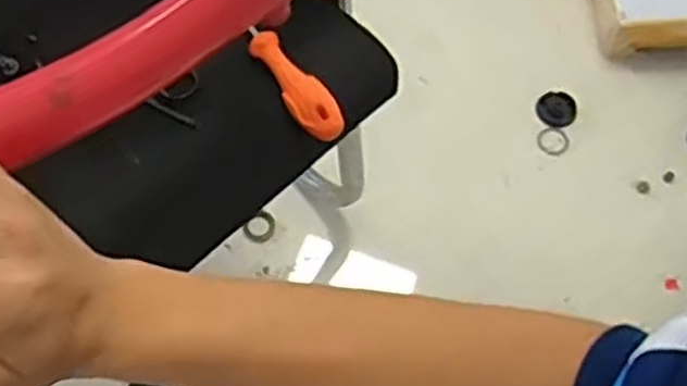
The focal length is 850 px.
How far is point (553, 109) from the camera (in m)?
1.117
